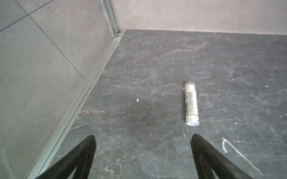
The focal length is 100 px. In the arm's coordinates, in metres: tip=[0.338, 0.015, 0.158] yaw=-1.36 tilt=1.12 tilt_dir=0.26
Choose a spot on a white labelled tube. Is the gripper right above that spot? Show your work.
White labelled tube: pixel (191, 103)
Where the gripper would land: (149, 155)
Gap right in the picture ≈ 0.102 m
Gap up in the picture ≈ 0.089 m
Picture right, in the arm's axes = (cos(yaw), sin(yaw)) = (cos(-1.36), sin(-1.36)) = (0.209, -0.978)
Picture up, in the arm's axes = (-sin(yaw), cos(yaw)) = (0.978, 0.209)
Move = gap right * picture right + gap up * picture up = 0.102 * (0.209, -0.978) + 0.089 * (0.978, 0.209) = (0.108, -0.081) m
New position = tip + move = (0.338, 0.015) + (0.108, -0.081) = (0.446, -0.066) m
Distance to move = sqrt(0.108^2 + (-0.081)^2) = 0.135 m
Lined up (within 0.02 m)? 0.135 >= 0.02, so no
